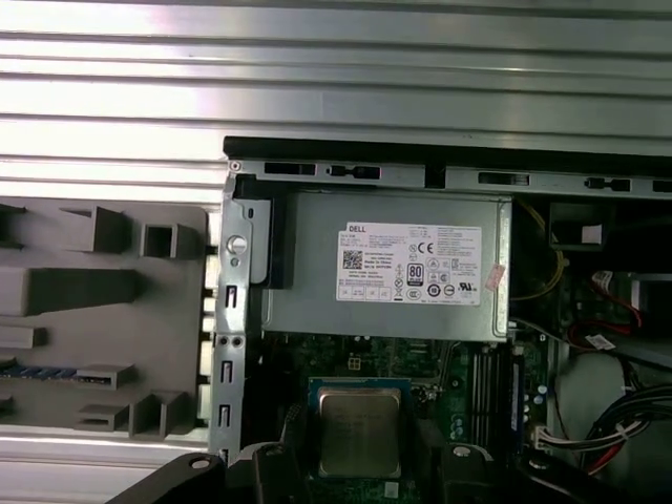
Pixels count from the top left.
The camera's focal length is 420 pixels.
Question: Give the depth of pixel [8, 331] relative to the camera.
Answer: 36.9 centimeters

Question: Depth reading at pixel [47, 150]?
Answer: 39.3 centimeters

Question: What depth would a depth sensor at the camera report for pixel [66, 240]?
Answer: 38.3 centimeters

